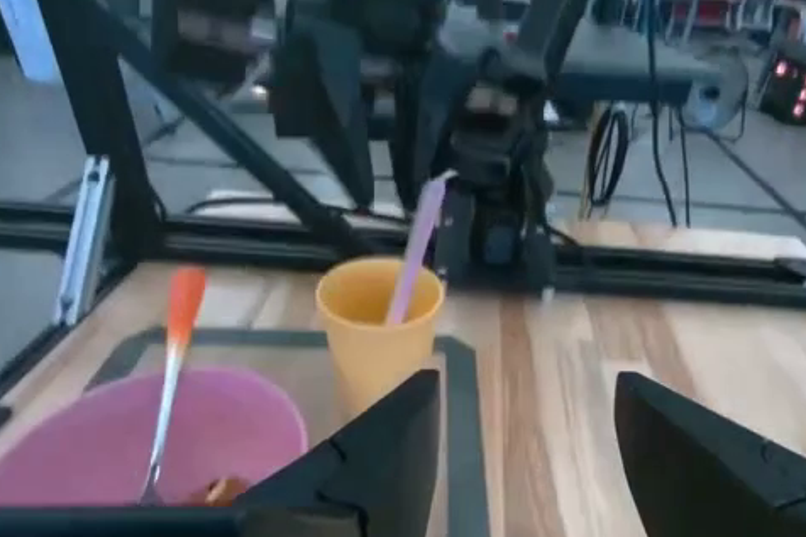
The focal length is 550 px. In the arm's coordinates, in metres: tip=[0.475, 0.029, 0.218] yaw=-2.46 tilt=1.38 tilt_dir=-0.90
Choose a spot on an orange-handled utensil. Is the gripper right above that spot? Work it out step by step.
Orange-handled utensil: pixel (182, 331)
Where the gripper would land: below the picture
Gap right in the picture ≈ -0.179 m
Gap up in the picture ≈ 0.184 m
Picture right, in the arm's axes = (cos(yaw), sin(yaw)) = (cos(-2.46), sin(-2.46)) = (-0.777, -0.630)
Picture up, in the arm's axes = (-sin(yaw), cos(yaw)) = (0.630, -0.777)
Move = gap right × picture right + gap up × picture up = -0.179 × (-0.777, -0.630) + 0.184 × (0.630, -0.777) = (0.255, -0.030) m
Target = tip + move = (0.475, 0.029) + (0.255, -0.030) = (0.730, -0.001) m
Distance to move = √(0.255² + (-0.030)²) = 0.257 m
Lined up (within 0.02 m)? 0.257 ≥ 0.02, so no
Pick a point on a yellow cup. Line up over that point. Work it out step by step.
Yellow cup: pixel (378, 331)
Where the gripper would land: below the picture
Gap right in the picture ≈ -0.060 m
Gap up in the picture ≈ 0.177 m
Picture right, in the arm's axes = (cos(yaw), sin(yaw)) = (cos(-2.46), sin(-2.46)) = (-0.777, -0.630)
Picture up, in the arm's axes = (-sin(yaw), cos(yaw)) = (0.630, -0.777)
Move = gap right × picture right + gap up × picture up = -0.060 × (-0.777, -0.630) + 0.177 × (0.630, -0.777) = (0.158, -0.100) m
Target = tip + move = (0.475, 0.029) + (0.158, -0.100) = (0.633, -0.071) m
Distance to move = √(0.158² + (-0.100)²) = 0.187 m
Lined up already (within 0.02 m)? 0.187 ≥ 0.02, so no
